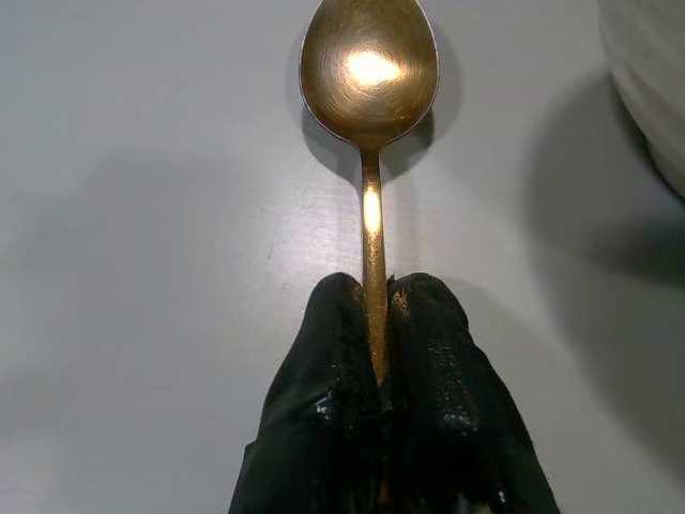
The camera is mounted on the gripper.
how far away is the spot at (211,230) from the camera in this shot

12.5 cm

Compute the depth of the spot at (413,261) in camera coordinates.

11.6 cm

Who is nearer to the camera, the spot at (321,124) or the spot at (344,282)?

The spot at (344,282)

